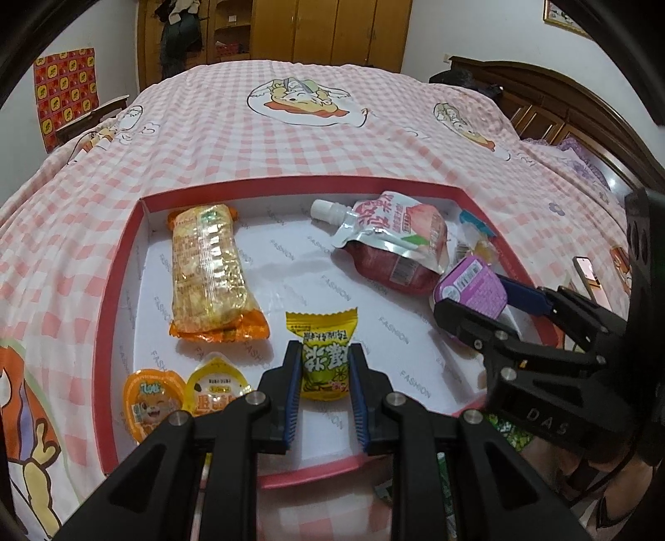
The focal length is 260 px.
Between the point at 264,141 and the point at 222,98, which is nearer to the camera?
the point at 264,141

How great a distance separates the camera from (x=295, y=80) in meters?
0.545

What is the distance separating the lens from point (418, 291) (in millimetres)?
158

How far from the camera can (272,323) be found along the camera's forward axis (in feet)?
0.450

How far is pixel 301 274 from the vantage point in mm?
159

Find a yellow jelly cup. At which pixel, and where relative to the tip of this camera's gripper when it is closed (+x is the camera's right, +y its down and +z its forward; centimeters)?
[216,391], offset (-4.5, 1.1, -3.5)

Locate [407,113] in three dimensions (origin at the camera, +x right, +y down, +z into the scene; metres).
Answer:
(0.234, -0.465, 0.549)

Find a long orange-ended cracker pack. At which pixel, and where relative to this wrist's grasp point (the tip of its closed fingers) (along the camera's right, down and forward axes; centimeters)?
(210,271), offset (-5.9, -4.2, -0.4)

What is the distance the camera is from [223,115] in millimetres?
385

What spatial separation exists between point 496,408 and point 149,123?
637mm

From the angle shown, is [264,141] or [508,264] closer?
[508,264]

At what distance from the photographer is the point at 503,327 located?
0.101 metres

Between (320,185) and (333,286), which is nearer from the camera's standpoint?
(333,286)

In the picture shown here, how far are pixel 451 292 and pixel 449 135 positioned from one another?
61.1 cm

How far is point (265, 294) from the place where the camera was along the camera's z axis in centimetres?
14.8

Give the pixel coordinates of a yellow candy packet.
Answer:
[322, 354]

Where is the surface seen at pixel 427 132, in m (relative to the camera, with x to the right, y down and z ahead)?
(0.252, -0.363, 0.490)

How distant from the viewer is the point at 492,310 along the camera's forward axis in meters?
0.141

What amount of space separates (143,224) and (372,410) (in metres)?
0.181

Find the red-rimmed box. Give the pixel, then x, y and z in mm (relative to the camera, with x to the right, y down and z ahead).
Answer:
[112,308], at (-112, 13, 103)

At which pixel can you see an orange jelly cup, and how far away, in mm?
[153, 402], 87 mm

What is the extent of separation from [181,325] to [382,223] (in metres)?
0.129
